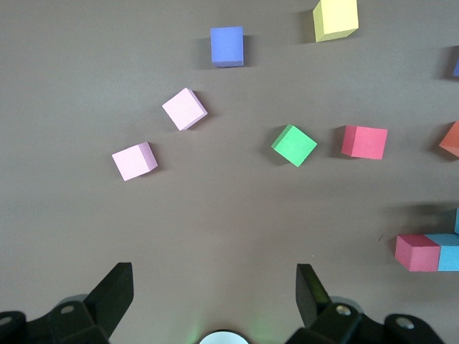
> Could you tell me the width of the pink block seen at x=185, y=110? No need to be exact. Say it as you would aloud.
Seven centimetres.
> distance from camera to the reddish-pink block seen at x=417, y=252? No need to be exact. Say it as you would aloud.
Fifty-nine centimetres.
